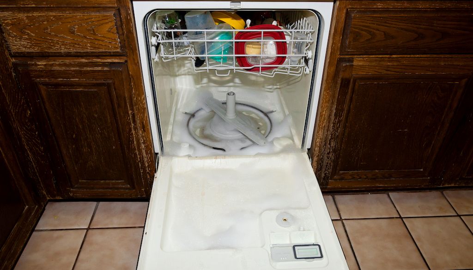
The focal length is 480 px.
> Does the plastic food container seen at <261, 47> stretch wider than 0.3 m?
No.
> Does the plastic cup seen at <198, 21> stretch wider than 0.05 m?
Yes.
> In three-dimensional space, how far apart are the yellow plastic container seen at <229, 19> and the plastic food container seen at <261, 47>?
0.20 m.
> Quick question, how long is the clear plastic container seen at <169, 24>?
0.15 m.
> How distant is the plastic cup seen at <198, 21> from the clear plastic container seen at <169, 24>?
0.11 m.
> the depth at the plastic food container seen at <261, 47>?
1.48 m.
